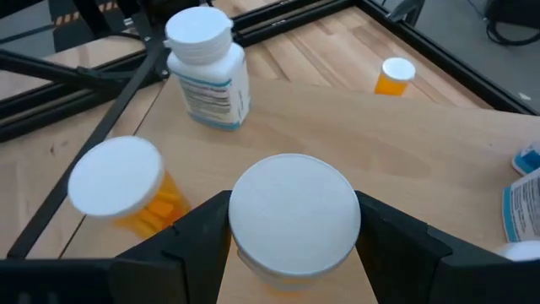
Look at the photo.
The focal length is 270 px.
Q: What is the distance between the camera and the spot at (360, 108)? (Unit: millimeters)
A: Around 234 millimeters.
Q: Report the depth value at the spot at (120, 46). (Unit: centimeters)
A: Around 53.5 centimeters.
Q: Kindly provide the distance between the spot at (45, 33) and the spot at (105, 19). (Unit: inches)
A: Around 47.7 inches.
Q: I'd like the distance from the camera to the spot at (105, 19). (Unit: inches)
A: Around 48.1 inches.
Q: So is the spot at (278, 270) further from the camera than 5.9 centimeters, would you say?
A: Yep.
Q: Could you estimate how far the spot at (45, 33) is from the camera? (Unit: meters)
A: Around 1.987 meters.
